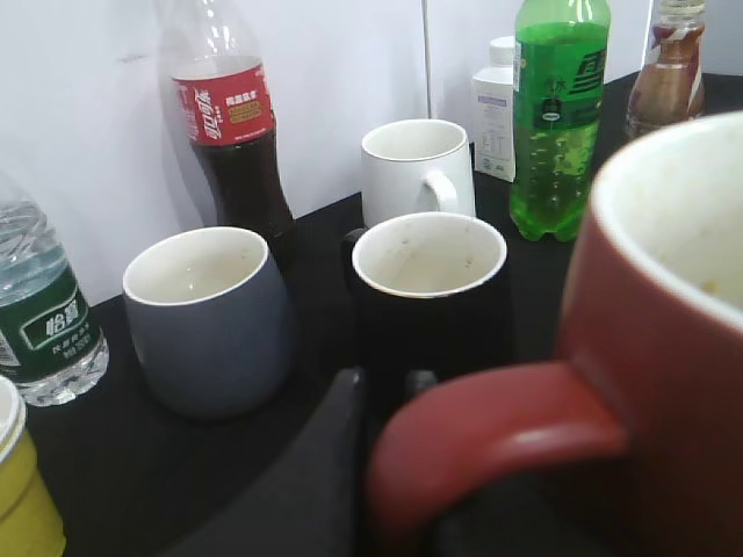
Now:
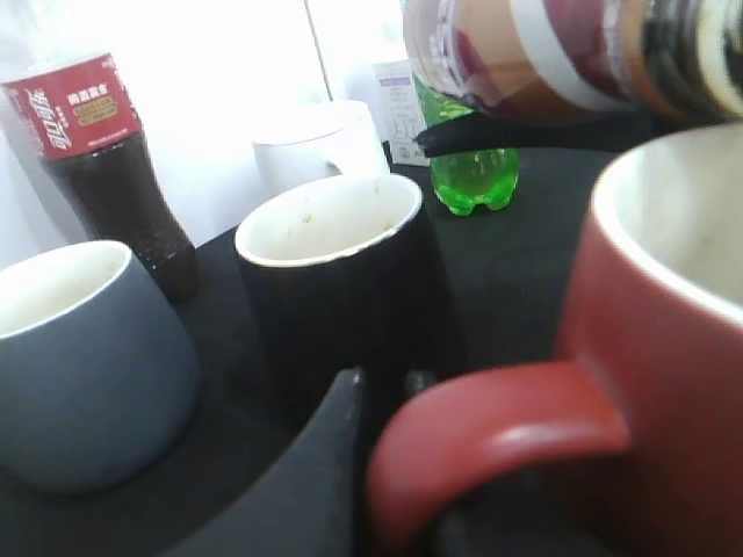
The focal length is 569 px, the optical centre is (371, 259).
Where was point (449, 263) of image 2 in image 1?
[512, 286]
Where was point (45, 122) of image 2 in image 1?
[204, 116]
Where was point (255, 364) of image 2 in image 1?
[341, 344]
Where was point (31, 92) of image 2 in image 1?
[198, 91]
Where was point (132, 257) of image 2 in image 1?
[268, 251]
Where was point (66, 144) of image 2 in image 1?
[217, 135]
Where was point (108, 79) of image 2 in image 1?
[258, 86]
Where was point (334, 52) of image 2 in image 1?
[441, 59]
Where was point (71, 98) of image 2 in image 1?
[228, 100]
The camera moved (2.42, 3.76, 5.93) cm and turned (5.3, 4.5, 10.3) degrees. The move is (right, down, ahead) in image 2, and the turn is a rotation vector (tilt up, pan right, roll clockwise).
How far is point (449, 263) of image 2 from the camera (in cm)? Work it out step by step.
In image 1: (512, 286)
Lens distortion: small
With the camera's turn undone = (512, 286) rotated by (-5.3, -4.5, -10.3) degrees = (474, 316)
Disparity in y = 316 - 263 = 53 px
Pixels from centre = 316 - 259 = 57 px
Depth = (focal length × move down - pixels from centre × move ahead) / disparity = (569 × 3.76 - 57 × 5.93) / 53 = (2139.44 - 338.01) / 53 = 1801.43 / 53 = 34.0 cm
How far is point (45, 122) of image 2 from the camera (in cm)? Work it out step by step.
In image 1: (204, 116)
Lens distortion: small
With the camera's turn undone = (204, 116) rotated by (-5.3, -4.5, -10.3) degrees = (139, 204)
Disparity in x = 139 - 45 = 94 px
Pixels from centre = 139 - 371 = -232 px
Depth = (focal length × move right - pixels from centre × move ahead) / disparity = (569 × 2.42 - (-232) × 5.93) / 94 = (1376.98 - (-1375.76)) / 94 = 2752.74 / 94 = 29.3 cm
